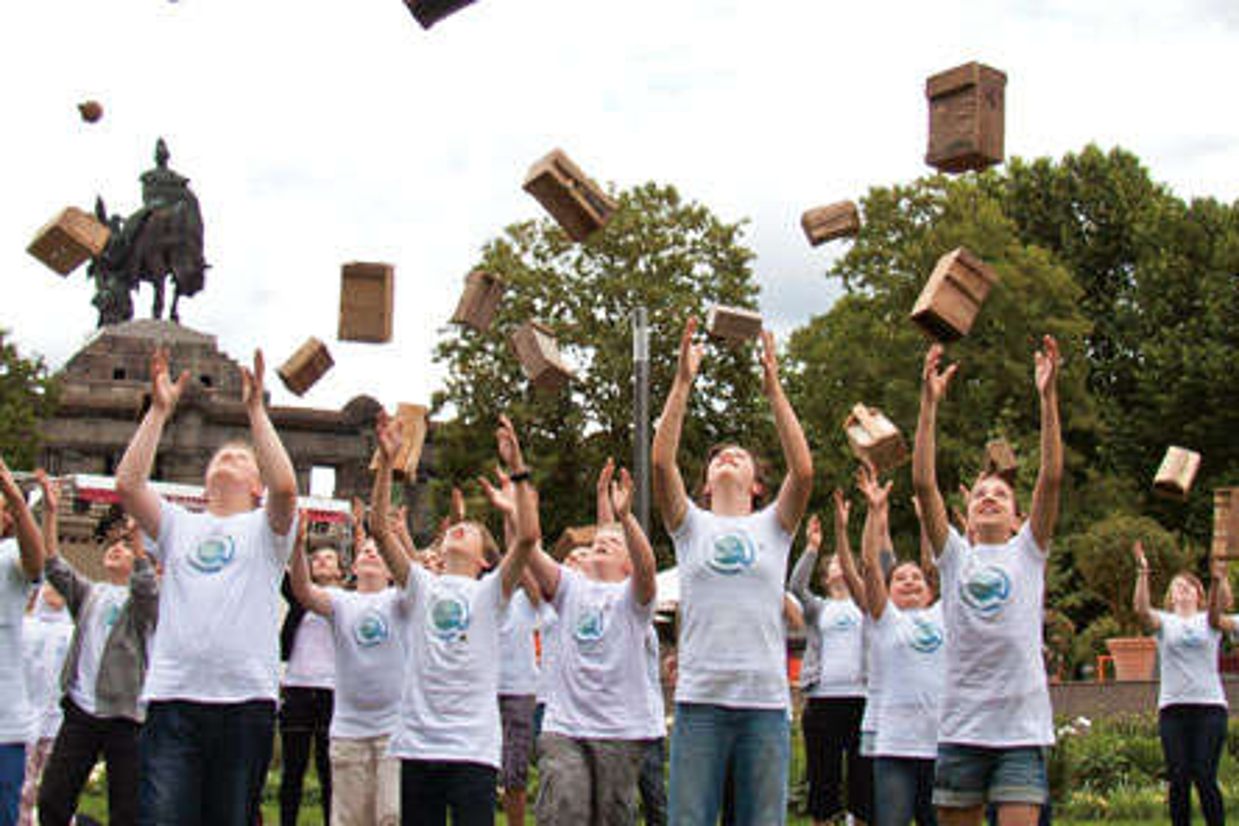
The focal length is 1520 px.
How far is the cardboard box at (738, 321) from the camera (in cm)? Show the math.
Edge pixels: (706, 324), (762, 324)
True size ~ 34.1 cm
Size in the image = 762 - 706 = 56 px
Depth = focal length * true size / size in the image = 1520 * 34.1 / 56 = 925.6 cm
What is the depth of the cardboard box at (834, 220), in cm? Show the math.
Edge pixels: (802, 230), (860, 214)
True size ~ 39.5 cm
Size in the image = sqrt((860 - 802)**2 + (230 - 214)**2) = 60 px
Depth = focal length * true size / size in the image = 1520 * 39.5 / 60 = 1000.7 cm
